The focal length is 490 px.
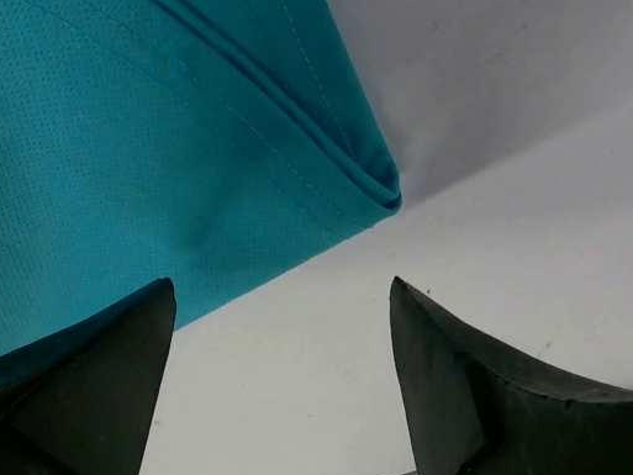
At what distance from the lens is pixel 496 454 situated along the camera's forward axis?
0.226 feet

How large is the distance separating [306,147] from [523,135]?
68 millimetres

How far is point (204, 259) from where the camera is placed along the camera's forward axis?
0.558 feet

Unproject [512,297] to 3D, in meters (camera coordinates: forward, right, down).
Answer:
(0.202, 0.080, 0.025)

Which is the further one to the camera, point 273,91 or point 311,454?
point 311,454

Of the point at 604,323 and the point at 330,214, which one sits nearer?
the point at 330,214

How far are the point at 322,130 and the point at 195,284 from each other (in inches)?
2.98

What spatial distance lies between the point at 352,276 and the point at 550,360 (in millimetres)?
119

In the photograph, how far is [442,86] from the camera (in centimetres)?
13.9

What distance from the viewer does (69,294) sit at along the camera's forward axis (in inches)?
6.86

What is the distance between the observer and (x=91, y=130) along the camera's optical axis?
135 mm

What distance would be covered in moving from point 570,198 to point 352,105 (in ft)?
0.29

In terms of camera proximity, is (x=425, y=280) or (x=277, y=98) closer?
(x=277, y=98)

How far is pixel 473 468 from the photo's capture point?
7.8 centimetres

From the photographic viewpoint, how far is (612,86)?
144mm

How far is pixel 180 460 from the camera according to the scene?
0.27 m

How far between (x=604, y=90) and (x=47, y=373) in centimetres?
15.9

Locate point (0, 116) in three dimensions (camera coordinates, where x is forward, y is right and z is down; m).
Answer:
(0.129, -0.088, -0.034)

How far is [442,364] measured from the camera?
3.70 inches

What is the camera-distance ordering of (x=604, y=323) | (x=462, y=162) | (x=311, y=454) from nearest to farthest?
(x=462, y=162), (x=604, y=323), (x=311, y=454)

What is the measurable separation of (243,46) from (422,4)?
0.154 ft

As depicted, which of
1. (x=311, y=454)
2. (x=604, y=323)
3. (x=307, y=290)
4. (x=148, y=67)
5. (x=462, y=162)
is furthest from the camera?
(x=311, y=454)

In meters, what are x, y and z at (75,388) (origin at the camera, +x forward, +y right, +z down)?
(0.083, -0.042, 0.026)
